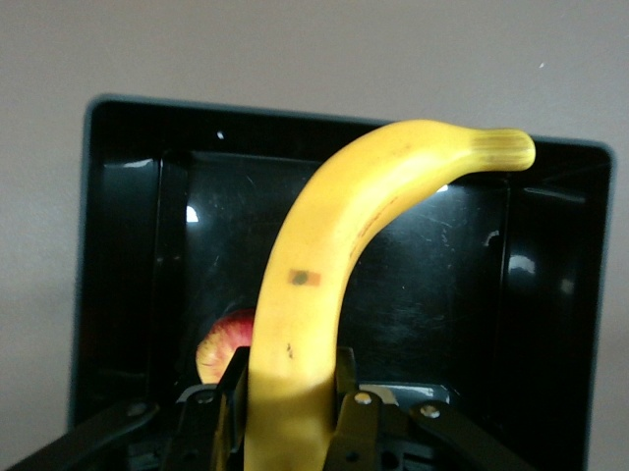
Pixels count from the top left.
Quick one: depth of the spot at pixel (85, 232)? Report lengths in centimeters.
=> 21.8 cm.
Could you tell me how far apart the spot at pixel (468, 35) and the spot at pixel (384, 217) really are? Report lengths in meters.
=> Roughly 0.270 m in a straight line.
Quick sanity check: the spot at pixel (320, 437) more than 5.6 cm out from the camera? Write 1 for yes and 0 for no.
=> 1
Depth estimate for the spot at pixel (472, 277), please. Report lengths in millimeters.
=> It's 332 mm away.
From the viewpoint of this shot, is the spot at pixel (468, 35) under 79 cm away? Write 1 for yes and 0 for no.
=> 1
